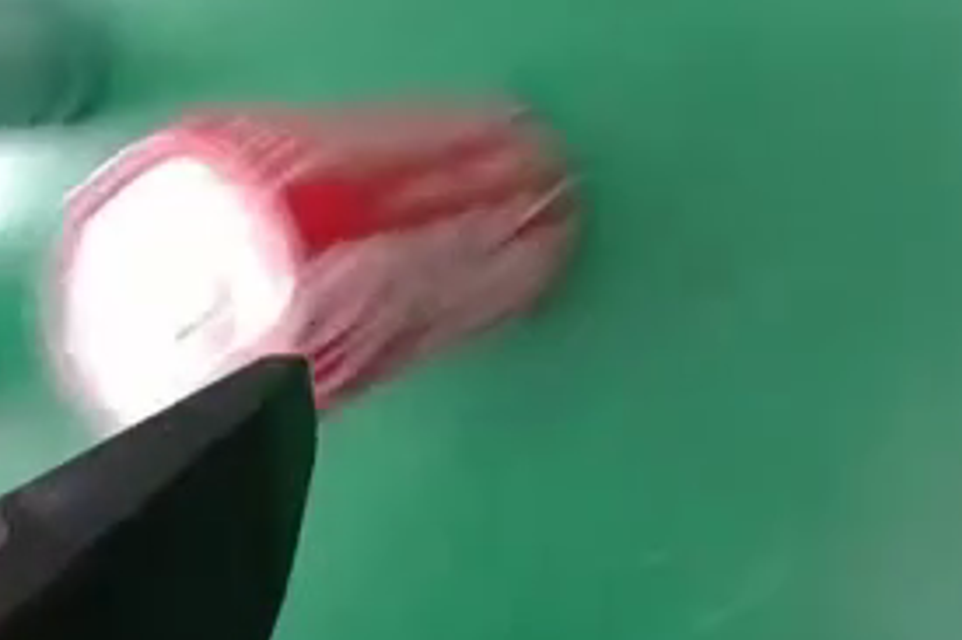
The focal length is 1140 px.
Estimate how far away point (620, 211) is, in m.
0.302
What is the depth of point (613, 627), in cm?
31.8
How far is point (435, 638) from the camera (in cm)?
33.9
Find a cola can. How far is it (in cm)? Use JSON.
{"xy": [337, 236], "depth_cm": 20.6}
